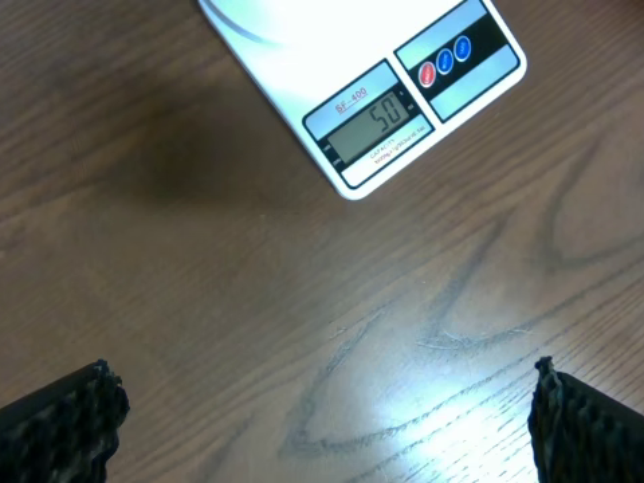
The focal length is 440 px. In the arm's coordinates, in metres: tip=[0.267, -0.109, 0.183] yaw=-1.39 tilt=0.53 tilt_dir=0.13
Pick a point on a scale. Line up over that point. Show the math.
Scale: at (377, 71)
Spot straight below the gripper: (319, 316)
Gap right in the image: about 0.034 m
Gap up in the image: about 0.153 m
Image right, in the arm's axes = (cos(yaw), sin(yaw)) = (cos(-1.39), sin(-1.39)) = (0.180, -0.984)
Image up, in the arm's axes = (-sin(yaw), cos(yaw)) = (0.984, 0.180)
Move = gap right * image right + gap up * image up = 0.034 * (0.180, -0.984) + 0.153 * (0.984, 0.180) = (0.157, -0.006) m
Target = tip + move = (0.267, -0.109) + (0.157, -0.006) = (0.424, -0.115) m
Length of the move = sqrt(0.157^2 + (-0.006)^2) = 0.157 m
Lined up before the move (within 0.02 m)? 0.157 >= 0.02, so no
